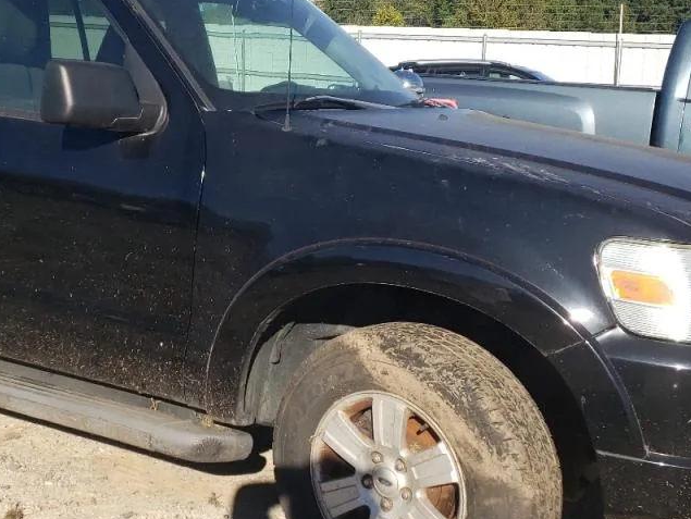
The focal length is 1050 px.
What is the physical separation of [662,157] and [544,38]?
94.3ft

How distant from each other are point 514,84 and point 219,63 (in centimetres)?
546

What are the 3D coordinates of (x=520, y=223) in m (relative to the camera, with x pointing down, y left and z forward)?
(-0.10, -0.46, 2.85)

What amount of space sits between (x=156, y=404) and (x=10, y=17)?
152 centimetres

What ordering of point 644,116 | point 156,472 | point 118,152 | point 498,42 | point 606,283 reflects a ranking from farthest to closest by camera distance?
point 498,42 → point 644,116 → point 156,472 → point 118,152 → point 606,283

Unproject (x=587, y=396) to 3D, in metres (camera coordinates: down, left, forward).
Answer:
(0.35, -0.62, 2.80)

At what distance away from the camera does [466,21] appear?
163 ft

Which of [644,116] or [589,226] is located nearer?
[589,226]

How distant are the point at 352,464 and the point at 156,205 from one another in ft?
3.27

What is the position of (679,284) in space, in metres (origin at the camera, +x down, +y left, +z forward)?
(0.06, -0.84, 2.77)

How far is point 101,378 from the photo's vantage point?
11.4 feet

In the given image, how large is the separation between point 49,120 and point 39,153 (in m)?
0.34

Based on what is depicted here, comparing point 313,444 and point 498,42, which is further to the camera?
point 498,42

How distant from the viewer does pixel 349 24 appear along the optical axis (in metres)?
33.4

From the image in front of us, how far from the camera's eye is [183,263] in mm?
3237

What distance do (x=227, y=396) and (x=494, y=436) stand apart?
87cm

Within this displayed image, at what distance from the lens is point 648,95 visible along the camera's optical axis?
27.2 feet

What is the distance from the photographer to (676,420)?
2.76m

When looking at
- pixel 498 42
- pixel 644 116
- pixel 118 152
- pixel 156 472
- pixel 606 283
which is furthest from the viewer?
pixel 498 42

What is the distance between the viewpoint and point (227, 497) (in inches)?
152

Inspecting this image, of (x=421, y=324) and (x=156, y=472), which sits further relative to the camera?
(x=156, y=472)

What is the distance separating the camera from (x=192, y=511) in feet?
12.2

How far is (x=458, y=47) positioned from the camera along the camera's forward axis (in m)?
30.4
